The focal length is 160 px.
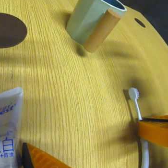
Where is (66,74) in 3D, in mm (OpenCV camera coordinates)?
(-24, -15, 213)

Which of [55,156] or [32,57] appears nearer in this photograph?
[55,156]

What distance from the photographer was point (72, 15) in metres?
0.243

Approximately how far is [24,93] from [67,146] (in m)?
0.089

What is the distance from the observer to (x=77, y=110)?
0.646 feet

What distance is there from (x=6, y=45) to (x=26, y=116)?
11.3cm

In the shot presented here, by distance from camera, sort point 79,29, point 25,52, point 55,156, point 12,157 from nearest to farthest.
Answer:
point 12,157 < point 55,156 < point 25,52 < point 79,29

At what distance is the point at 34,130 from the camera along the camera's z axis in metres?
0.154

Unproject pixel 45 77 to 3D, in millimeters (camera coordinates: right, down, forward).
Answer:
(-49, -9, 192)

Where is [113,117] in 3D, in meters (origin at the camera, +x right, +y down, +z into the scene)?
(0.049, 0.055, 0.229)

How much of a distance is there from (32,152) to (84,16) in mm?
221

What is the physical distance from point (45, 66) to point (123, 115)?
0.153 meters

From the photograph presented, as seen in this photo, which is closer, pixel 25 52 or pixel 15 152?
pixel 15 152

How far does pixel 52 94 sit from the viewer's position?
0.187 metres

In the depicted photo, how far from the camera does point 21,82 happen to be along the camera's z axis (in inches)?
6.69

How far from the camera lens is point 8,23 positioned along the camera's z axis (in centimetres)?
20.3

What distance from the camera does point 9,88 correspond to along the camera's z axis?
0.158 meters

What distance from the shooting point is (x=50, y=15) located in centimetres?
27.0

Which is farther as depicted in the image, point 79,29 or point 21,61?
point 79,29

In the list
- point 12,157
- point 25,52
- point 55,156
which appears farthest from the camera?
point 25,52

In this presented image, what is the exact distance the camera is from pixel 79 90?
21.3cm

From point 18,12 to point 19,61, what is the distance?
5.10 inches

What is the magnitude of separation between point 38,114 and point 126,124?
15.1 centimetres
